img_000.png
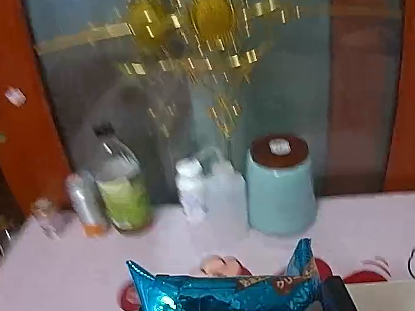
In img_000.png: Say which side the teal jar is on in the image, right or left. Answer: Right
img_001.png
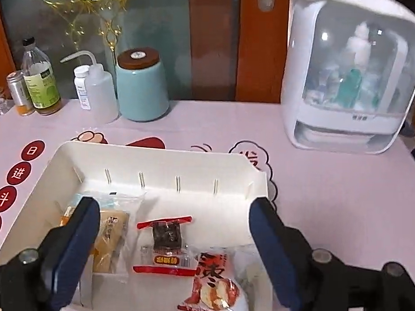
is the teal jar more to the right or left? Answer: Left
